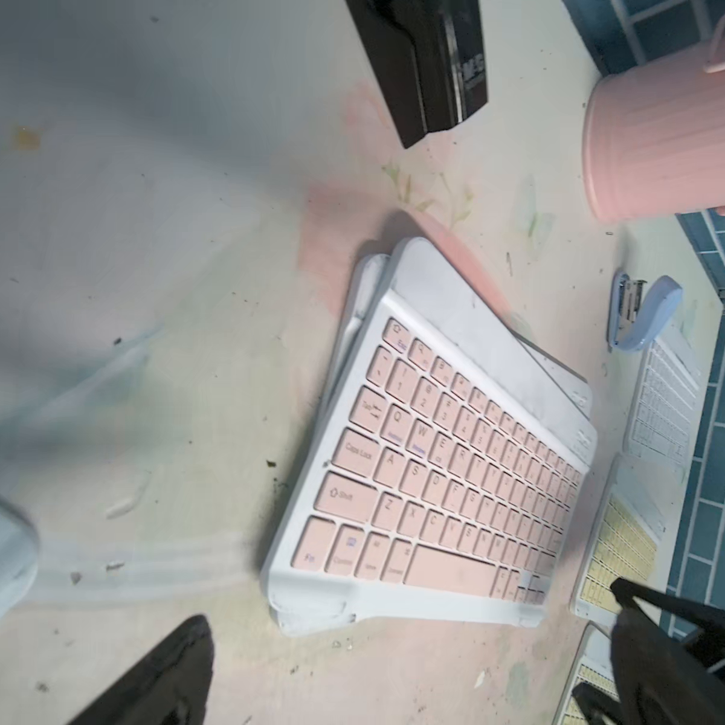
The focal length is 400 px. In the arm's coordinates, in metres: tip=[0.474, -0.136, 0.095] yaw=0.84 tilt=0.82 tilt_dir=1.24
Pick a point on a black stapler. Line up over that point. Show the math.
Black stapler: at (422, 41)
Going straight down, the gripper lands at: (263, 503)
Offset right in the image ≈ 0.055 m
Offset up in the image ≈ 0.153 m
Image right, in the arm's axes = (cos(yaw), sin(yaw)) = (cos(0.84), sin(0.84)) = (0.667, 0.745)
Image up, in the arm's axes = (-sin(yaw), cos(yaw)) = (-0.745, 0.667)
Move = offset right * image right + offset up * image up = 0.055 * (0.667, 0.745) + 0.153 * (-0.745, 0.667) = (-0.077, 0.143) m
Goal = tip + move = (0.474, -0.136) + (-0.077, 0.143) = (0.397, 0.007) m
Length of the move = sqrt((-0.077)^2 + 0.143^2) = 0.162 m
Lined up to begin with (within 0.02 m)? 0.162 >= 0.02, so no
